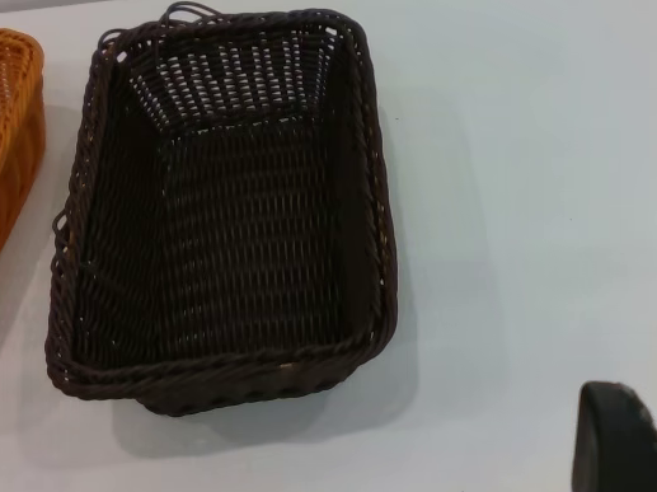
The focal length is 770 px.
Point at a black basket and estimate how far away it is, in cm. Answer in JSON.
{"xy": [220, 205], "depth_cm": 58.5}
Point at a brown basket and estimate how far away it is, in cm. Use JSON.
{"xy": [18, 130], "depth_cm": 56.3}
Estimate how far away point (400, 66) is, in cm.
66.0
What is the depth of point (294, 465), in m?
0.48
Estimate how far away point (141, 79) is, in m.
0.59
